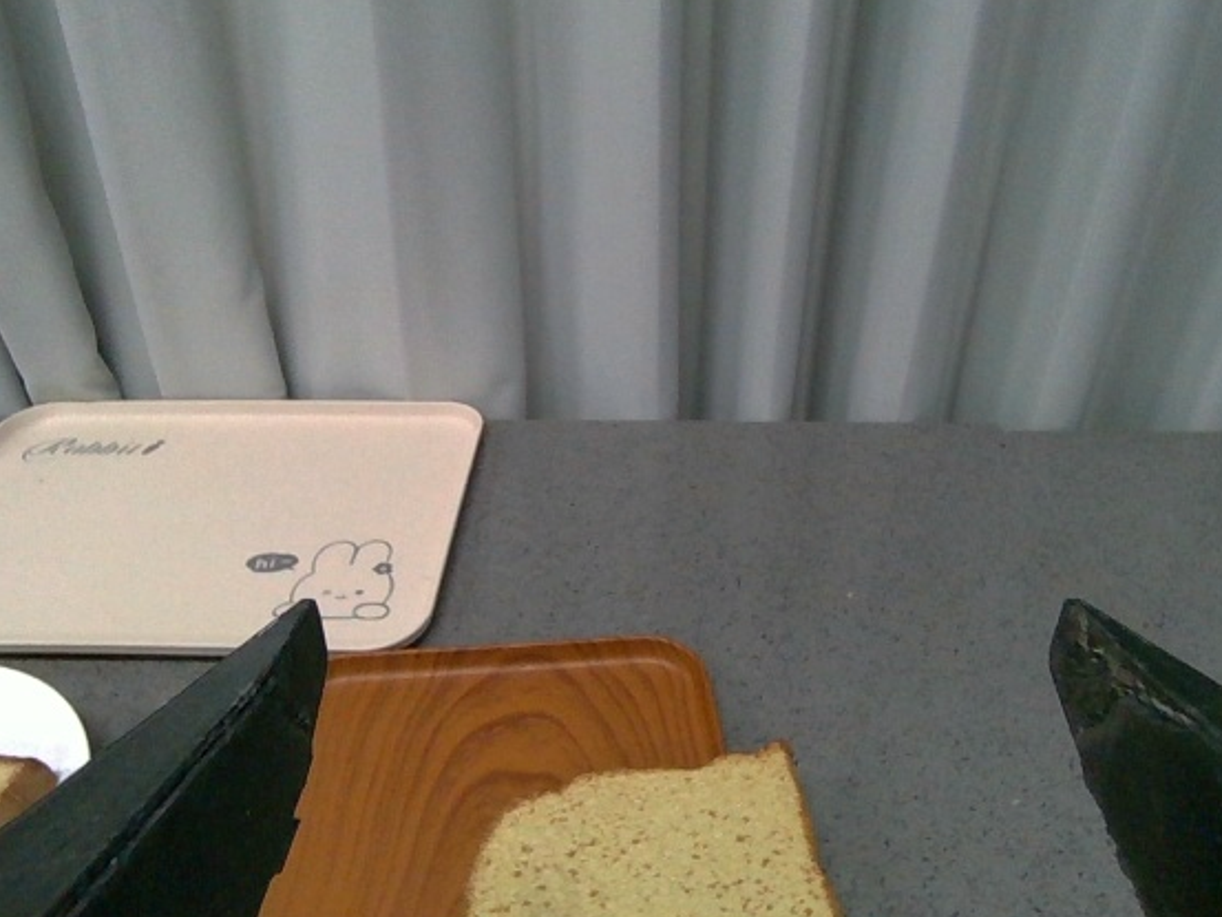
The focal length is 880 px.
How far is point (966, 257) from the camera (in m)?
0.655
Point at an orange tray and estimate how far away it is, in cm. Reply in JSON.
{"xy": [434, 739], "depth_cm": 43.5}
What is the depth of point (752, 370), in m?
0.692
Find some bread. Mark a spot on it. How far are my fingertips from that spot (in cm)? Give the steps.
Where the fingertips would meet: at (668, 621), depth ≈ 10.0 cm
Bread: at (650, 856), depth ≈ 35.4 cm
Ahead = object depth − fingertip depth = 35.4 − 10.0 = 25.4 cm
Right of the fingertips ≈ 1.3 cm
Down from the fingertips ≈ 15.2 cm
Total distance = √(ahead² + right² + down²) = √(25.4² + 1.3² + 15.2²) = 29.6 cm
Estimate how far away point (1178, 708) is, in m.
0.080
